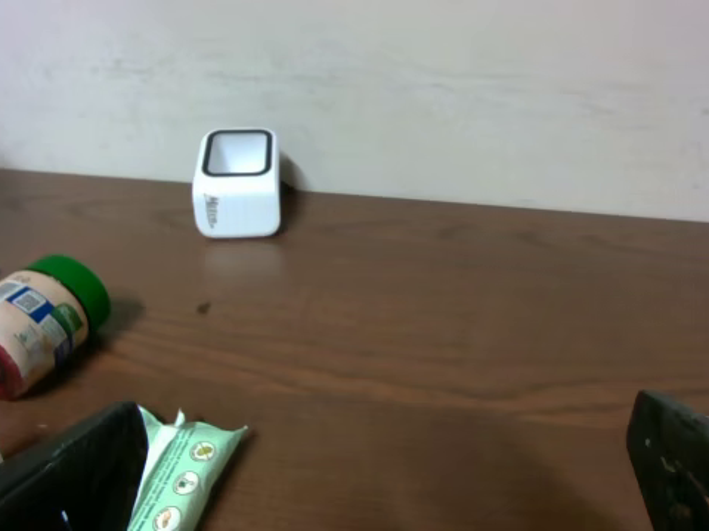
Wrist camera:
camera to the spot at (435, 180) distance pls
Its depth is about 0.600 m.
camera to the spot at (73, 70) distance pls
Its depth is about 0.614 m.
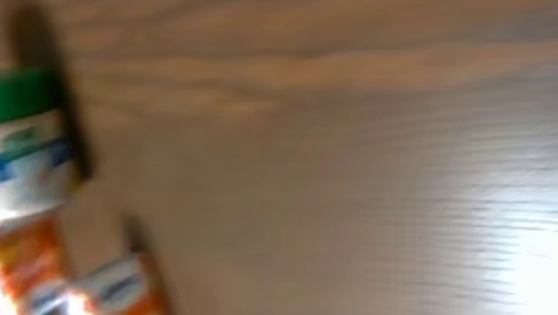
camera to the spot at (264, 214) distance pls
Its depth is about 0.291 m.
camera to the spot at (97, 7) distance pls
Its depth is about 0.321 m.
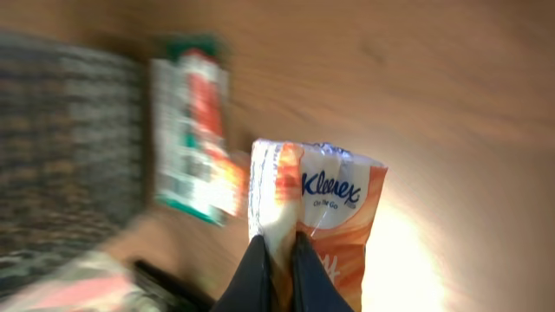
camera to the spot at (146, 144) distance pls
Its depth is about 0.524 m.
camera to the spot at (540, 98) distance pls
Its depth is about 0.232 m.
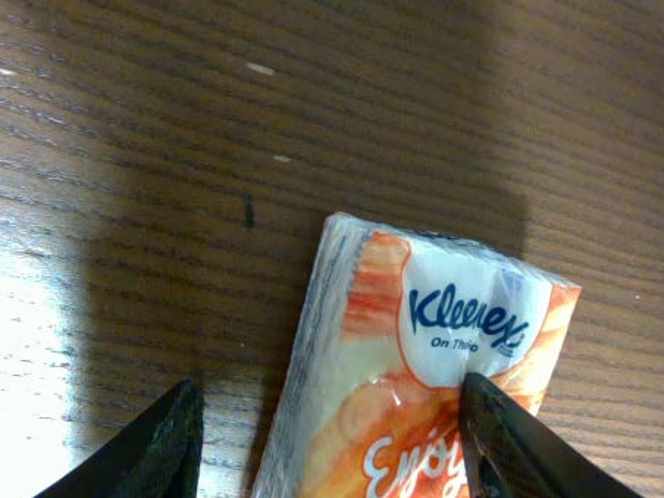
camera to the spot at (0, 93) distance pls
Its depth is about 0.081 m.
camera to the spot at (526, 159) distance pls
Its depth is about 0.116 m.
